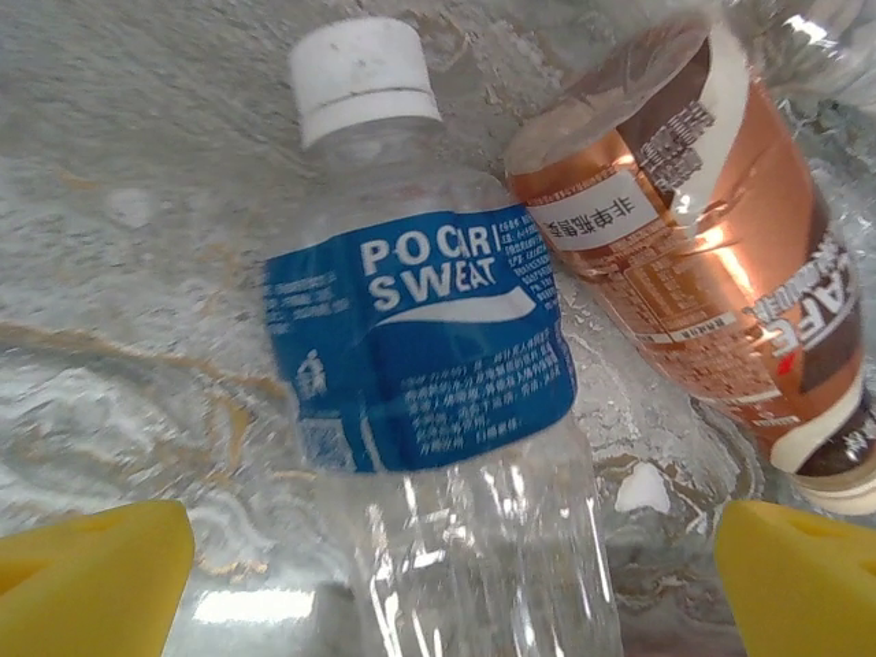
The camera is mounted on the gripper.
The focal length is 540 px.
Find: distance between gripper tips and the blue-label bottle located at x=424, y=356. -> Approx. 0.031 m.
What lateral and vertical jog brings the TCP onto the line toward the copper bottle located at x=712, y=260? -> Right by 0.056 m, then up by 0.036 m.
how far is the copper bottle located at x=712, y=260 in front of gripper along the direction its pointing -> Approx. 0.042 m.
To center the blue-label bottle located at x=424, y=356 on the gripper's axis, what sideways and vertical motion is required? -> Left by 0.005 m, then up by 0.025 m.
